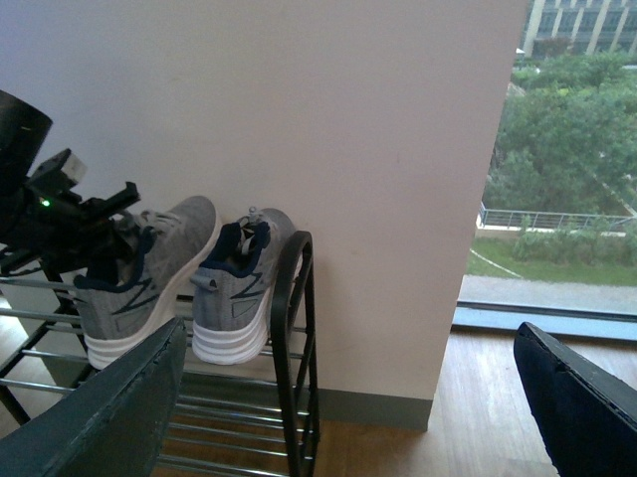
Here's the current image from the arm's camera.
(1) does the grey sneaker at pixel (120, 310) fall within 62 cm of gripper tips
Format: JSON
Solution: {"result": true}
